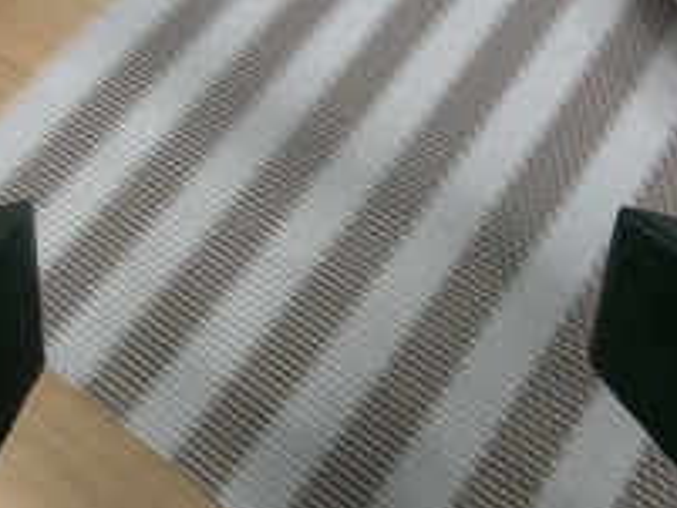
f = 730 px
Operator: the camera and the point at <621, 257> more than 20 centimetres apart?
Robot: Nope
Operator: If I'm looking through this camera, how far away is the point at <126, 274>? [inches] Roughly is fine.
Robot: 6
